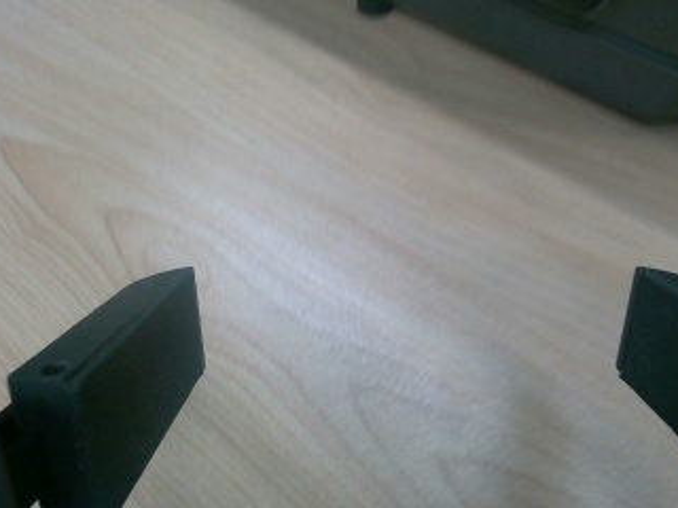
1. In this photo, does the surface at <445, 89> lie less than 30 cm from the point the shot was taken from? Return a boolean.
true
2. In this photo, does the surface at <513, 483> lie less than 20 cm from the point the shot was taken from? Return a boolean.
true
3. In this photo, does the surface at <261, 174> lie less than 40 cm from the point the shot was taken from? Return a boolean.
true
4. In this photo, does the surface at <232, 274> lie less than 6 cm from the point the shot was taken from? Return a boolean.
false
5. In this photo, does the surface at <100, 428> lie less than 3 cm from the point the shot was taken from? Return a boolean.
false
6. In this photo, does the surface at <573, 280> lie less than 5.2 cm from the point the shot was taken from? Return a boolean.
false
